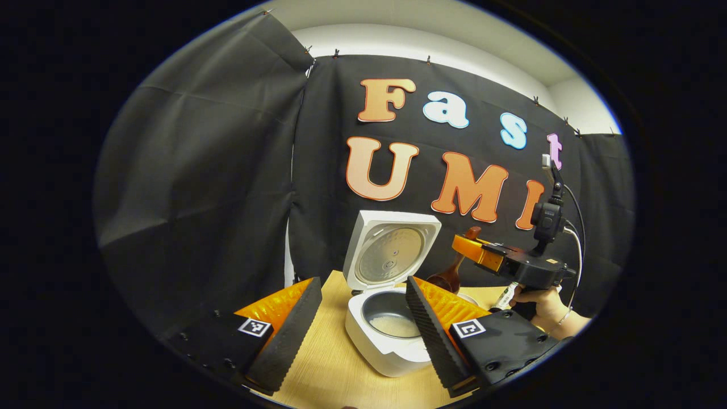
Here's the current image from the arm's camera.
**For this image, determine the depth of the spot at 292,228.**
92.0 centimeters.

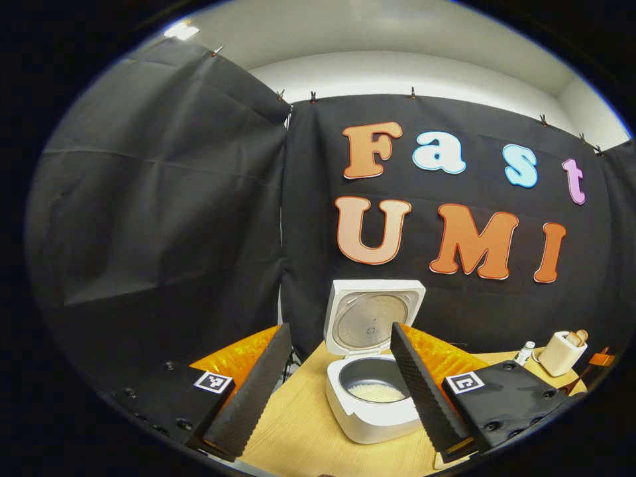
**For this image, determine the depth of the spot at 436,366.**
7.8 centimeters.

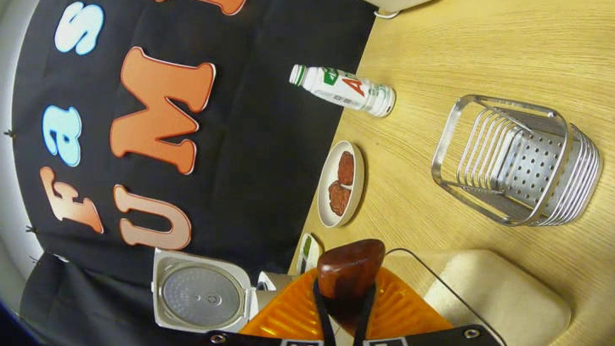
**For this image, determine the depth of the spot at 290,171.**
86.3 centimeters.

